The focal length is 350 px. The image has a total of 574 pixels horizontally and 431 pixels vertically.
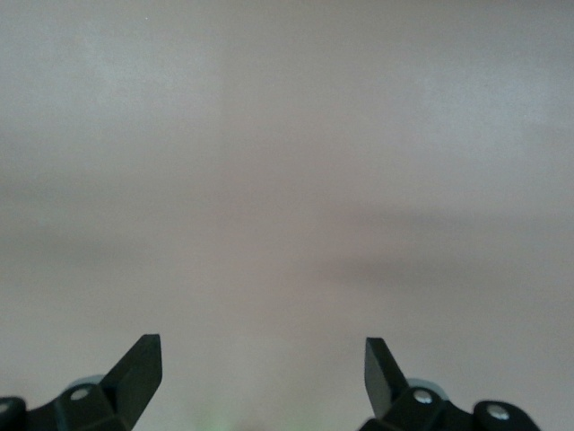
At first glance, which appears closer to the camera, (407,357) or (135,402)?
(135,402)

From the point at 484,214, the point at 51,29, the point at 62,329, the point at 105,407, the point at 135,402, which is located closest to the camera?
the point at 105,407

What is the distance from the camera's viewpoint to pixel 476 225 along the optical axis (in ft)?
1.832

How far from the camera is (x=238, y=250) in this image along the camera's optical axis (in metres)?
0.564

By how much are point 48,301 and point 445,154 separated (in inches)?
27.11

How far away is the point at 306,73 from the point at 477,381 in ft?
2.006

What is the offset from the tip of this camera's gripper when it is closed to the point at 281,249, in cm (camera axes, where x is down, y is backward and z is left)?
(-0.8, -40.0, 0.2)

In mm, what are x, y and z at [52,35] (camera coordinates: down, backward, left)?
(-253, -480, 330)

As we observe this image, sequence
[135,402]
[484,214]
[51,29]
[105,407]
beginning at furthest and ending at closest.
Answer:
[484,214] → [51,29] → [135,402] → [105,407]

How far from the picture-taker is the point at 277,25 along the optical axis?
1.577 feet

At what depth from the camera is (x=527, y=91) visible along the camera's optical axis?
20.05 inches

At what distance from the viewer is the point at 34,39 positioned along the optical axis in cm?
48.1

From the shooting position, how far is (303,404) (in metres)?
0.638

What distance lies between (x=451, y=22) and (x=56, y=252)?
694 millimetres

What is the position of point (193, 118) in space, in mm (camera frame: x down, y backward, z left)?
(-146, -512, 142)

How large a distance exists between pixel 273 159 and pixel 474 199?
326 mm

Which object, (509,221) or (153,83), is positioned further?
(509,221)

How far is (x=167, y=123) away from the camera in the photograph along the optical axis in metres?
0.514

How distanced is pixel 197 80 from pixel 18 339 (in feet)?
1.771

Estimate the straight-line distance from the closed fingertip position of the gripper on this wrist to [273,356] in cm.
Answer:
48.6

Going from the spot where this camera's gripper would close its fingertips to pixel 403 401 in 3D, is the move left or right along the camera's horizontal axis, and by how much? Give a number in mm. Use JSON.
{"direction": "right", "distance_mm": 45}

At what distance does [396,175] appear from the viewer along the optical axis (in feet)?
1.765

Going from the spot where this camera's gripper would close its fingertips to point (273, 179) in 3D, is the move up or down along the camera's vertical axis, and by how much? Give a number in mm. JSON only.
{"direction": "up", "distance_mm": 118}

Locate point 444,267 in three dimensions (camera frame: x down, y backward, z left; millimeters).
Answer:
(84, -576, -259)

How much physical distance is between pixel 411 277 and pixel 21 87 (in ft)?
2.169

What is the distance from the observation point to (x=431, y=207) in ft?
1.809
